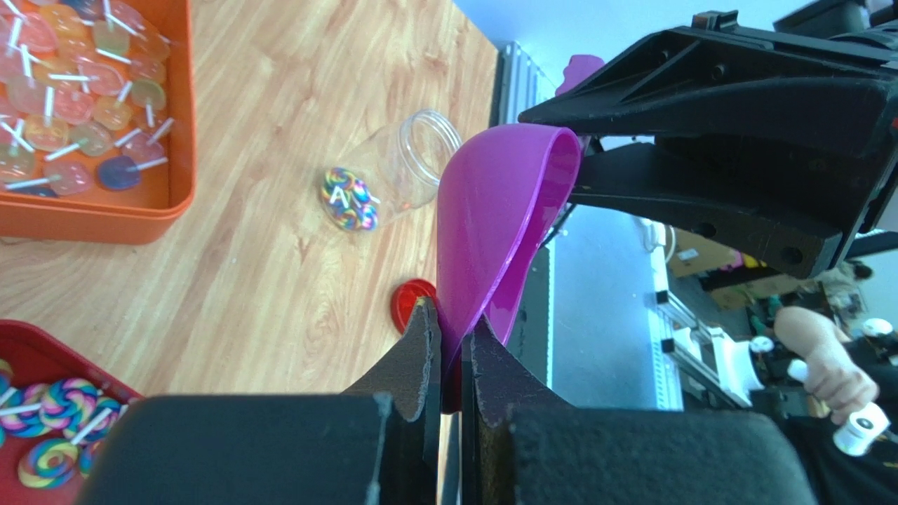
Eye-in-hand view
**Question:** How far across, left or right, is the red tray seen at x=45, y=362 from the jaws?
**Answer:** Left by 227 mm

**Question:** fingers to the orange tray seen at x=129, y=216 how far
**Answer:** 221 mm

**Question:** In the direction the gripper is pointing, how far off is the red tray seen at x=45, y=362?
**Answer:** 32 mm

